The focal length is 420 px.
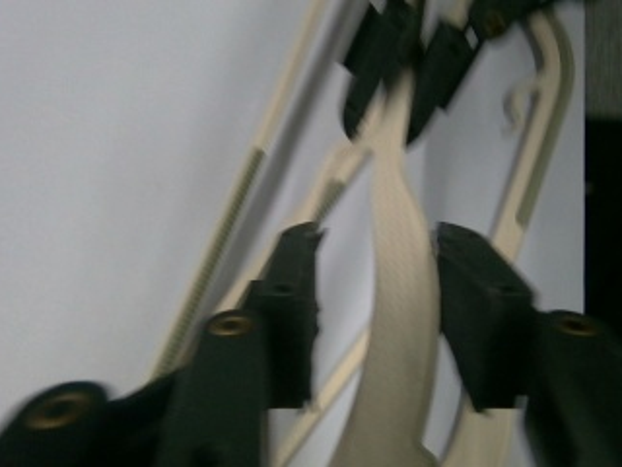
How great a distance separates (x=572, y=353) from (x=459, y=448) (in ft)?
0.356

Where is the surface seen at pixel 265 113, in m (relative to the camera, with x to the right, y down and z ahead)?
(-0.023, -0.061, 0.214)

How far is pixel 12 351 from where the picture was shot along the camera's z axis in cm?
20.4

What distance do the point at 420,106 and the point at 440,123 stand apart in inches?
2.74

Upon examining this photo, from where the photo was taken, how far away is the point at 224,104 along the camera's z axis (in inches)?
8.69

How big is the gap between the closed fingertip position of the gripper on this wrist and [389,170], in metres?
0.029

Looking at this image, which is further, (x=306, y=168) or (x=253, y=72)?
(x=253, y=72)

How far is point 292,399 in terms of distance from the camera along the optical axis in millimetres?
79

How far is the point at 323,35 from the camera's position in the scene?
220 mm

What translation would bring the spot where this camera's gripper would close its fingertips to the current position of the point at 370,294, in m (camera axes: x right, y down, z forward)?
(0.009, 0.019, 0.065)

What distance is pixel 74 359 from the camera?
197mm

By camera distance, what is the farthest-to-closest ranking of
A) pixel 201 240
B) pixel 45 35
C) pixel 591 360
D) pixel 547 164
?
1. pixel 45 35
2. pixel 201 240
3. pixel 547 164
4. pixel 591 360

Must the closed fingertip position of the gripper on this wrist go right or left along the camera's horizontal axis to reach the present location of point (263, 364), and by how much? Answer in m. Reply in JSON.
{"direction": "left", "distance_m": 0.023}

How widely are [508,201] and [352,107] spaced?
85 mm

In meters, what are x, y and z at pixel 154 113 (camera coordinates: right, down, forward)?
(-0.083, -0.064, 0.228)

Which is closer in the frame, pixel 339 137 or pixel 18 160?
pixel 339 137

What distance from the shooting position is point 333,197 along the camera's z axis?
0.191 m

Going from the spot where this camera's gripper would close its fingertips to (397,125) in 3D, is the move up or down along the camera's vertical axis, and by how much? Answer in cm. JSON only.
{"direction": "up", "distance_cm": 4.1}

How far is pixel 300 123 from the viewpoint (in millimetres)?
208

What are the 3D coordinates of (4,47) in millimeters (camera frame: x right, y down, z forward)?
(-188, -114, 265)

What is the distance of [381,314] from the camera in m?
0.099

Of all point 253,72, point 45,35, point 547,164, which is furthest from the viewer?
point 45,35

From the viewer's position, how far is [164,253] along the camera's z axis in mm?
203

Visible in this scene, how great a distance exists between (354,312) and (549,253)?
83 mm

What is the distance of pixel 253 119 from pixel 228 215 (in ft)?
0.168

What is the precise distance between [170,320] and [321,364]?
0.236 feet

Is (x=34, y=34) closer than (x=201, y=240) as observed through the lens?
No
